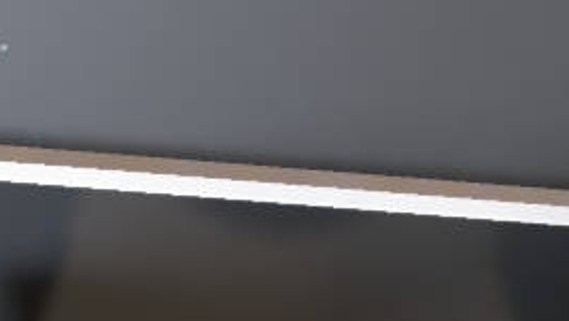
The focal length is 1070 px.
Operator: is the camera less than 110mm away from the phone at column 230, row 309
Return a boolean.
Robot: false
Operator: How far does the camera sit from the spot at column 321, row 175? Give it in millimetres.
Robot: 149mm
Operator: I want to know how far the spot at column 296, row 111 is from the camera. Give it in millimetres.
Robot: 148mm
